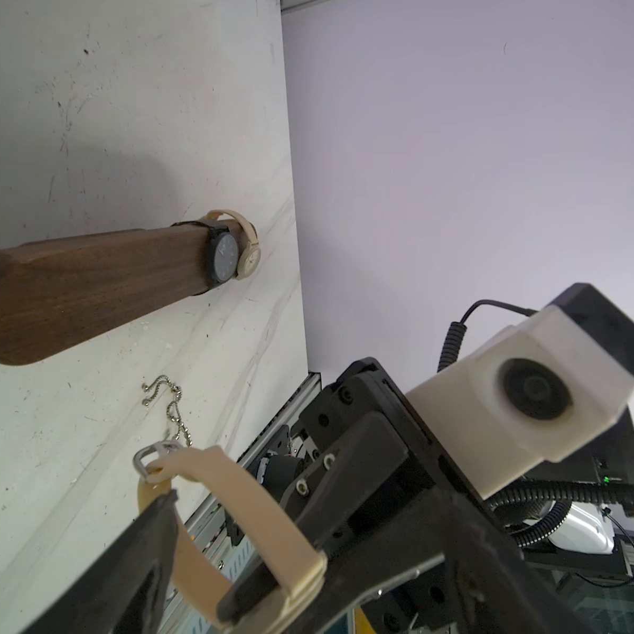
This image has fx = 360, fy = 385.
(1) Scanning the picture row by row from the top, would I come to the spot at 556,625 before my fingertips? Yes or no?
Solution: No.
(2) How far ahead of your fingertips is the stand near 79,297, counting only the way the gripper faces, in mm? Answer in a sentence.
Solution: The fingertips would draw level with the stand near 79,297 after a forward move of 106 millimetres.
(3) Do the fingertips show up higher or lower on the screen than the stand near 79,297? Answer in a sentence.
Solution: The fingertips are lower in the frame.
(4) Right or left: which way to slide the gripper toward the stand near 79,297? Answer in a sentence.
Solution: In this image, the stand near 79,297 sits on the gripper's left.
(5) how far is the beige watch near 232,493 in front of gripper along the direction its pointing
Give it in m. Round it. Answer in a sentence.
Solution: Along the tool axis, the beige watch near 232,493 sits beyond the tool tip by 0.01 metres.
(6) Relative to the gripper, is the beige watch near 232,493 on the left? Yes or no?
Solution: yes
